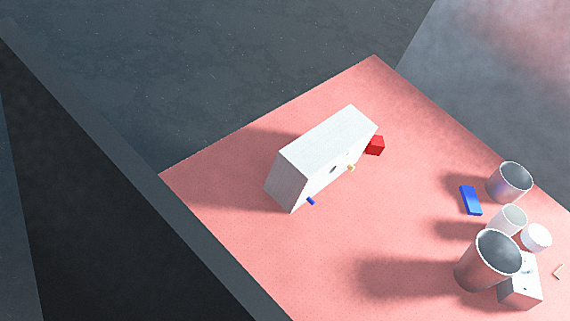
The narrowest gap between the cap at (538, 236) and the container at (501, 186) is 5.4 centimetres.
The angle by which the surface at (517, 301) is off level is 90 deg.
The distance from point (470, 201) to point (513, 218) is 8.0 centimetres.
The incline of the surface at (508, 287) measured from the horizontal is 90 deg.
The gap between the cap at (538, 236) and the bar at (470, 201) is 8.3 centimetres.
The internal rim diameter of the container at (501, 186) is 6.7 centimetres.
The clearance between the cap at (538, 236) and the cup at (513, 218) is 3.1 centimetres.
